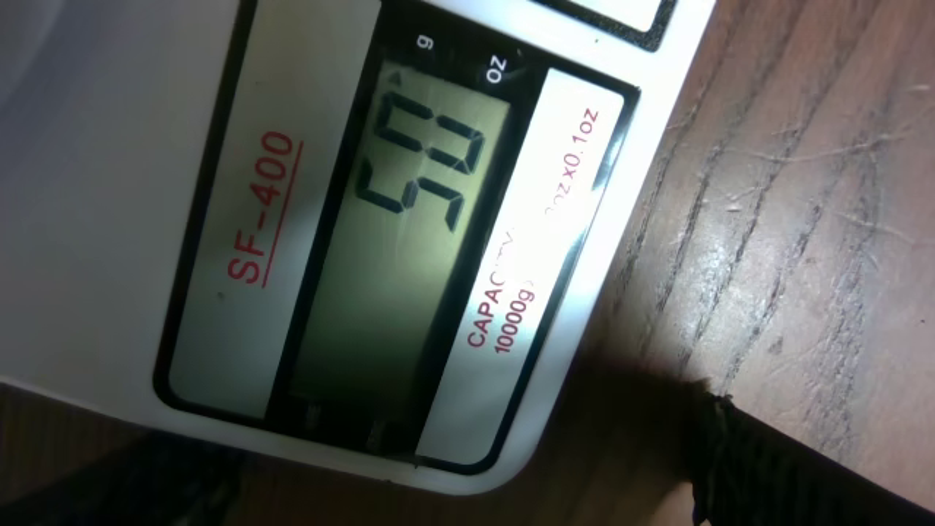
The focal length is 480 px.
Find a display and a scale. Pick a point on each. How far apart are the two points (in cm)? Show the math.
Display: pixel (433, 126), depth: about 7.0 cm
Scale: pixel (323, 180), depth: about 7.0 cm
Gap across the image: about 1.8 cm
Depth gap = 7.0 - 7.0 = 0.0 cm
Total distance = sqrt(gap across the image^2 + depth gap^2) = sqrt(1.8^2 + 0.0^2) = 1.8 cm
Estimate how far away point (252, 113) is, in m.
0.07
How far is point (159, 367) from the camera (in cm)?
7.3
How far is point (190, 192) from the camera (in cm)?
6.8
